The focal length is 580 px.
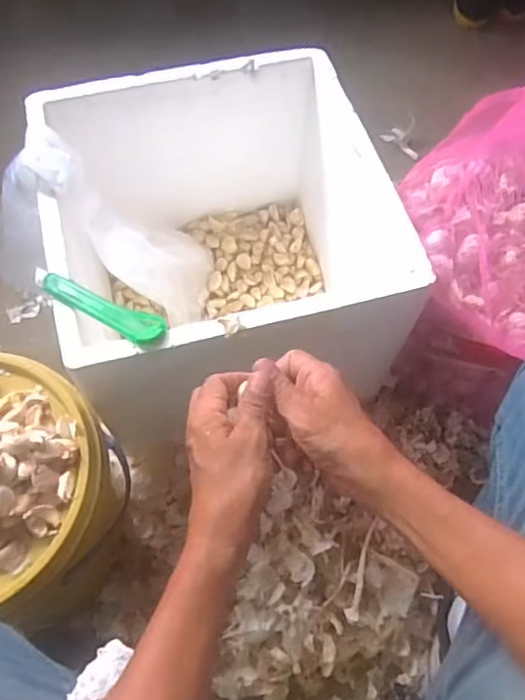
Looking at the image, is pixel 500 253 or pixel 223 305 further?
pixel 223 305

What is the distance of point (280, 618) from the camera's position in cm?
70.9

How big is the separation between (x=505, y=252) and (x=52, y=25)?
1433 mm

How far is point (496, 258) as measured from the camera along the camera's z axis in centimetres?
72.0

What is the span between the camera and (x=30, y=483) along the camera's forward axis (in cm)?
56.2

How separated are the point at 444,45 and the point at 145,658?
1.607 m

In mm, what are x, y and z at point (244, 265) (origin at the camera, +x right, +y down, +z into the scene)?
(-28, -136, 932)

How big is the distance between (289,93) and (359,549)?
61.3 cm

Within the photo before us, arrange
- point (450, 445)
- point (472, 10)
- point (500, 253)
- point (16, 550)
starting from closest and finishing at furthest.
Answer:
point (16, 550) < point (500, 253) < point (450, 445) < point (472, 10)

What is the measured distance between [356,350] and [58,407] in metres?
0.453

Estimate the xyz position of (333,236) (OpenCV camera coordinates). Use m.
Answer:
(0.104, -0.165, 0.849)

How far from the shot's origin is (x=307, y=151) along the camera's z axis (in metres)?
0.864

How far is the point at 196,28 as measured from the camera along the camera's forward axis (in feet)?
5.403

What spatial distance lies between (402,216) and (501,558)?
1.294 feet

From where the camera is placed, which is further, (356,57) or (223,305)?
(356,57)

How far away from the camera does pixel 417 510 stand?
1.353 feet

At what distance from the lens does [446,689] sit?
17.76 inches

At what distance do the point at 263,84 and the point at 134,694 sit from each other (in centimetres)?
71.2

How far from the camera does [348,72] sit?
1541 millimetres

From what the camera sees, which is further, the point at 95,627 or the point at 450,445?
the point at 450,445

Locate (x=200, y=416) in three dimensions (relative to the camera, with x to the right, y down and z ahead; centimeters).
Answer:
(-4.6, 5.0, 43.7)

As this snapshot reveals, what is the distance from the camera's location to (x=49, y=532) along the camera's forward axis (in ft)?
1.835

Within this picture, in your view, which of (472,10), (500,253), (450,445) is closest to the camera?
(500,253)
